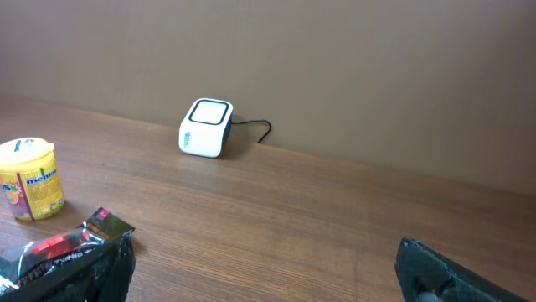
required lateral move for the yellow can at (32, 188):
left
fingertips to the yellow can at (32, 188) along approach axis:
7.9 in
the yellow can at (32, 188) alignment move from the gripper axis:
left 11.1 in, then down 4.1 in
